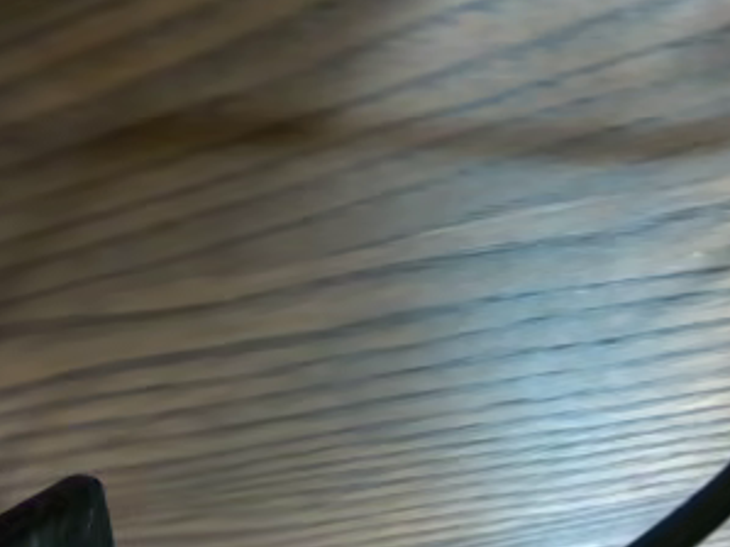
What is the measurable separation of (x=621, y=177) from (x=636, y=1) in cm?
2.8

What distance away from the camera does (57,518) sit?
0.089 meters

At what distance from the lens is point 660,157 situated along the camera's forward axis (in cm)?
12.0

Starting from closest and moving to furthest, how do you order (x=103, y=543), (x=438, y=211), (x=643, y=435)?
(x=103, y=543) → (x=438, y=211) → (x=643, y=435)

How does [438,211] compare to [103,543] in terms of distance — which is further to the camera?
[438,211]

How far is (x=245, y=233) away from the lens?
0.130 m

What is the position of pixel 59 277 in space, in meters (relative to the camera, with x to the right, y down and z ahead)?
(-0.049, 0.000, 0.135)

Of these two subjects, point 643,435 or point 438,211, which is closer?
point 438,211

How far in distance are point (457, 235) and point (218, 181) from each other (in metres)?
0.038

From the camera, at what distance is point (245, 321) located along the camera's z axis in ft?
0.455

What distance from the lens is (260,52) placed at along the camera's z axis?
0.373 feet

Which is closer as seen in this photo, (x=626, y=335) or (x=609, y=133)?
(x=609, y=133)

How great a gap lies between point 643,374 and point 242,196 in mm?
79

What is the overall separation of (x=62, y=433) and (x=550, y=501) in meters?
0.095

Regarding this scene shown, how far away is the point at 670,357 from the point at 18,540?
10.7 centimetres

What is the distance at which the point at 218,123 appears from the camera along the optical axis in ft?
0.393

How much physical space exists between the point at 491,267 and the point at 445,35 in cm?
4.0

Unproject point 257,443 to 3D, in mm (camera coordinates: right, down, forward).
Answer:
(-20, 32, 154)

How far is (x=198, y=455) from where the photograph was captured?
15.6cm

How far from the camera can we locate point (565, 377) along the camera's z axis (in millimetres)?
144

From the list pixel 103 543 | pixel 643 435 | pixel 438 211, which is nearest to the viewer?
pixel 103 543

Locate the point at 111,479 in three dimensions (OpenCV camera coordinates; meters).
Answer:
(-0.048, 0.039, 0.159)

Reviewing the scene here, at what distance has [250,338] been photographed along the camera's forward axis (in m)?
0.141
